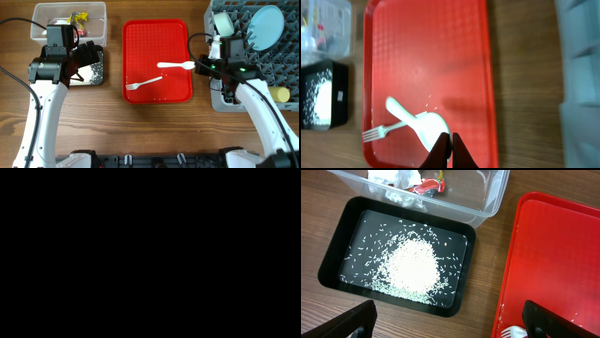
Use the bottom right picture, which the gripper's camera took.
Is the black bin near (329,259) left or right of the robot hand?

left

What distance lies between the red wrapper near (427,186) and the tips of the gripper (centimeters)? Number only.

32

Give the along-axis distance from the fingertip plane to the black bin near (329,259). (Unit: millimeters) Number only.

192

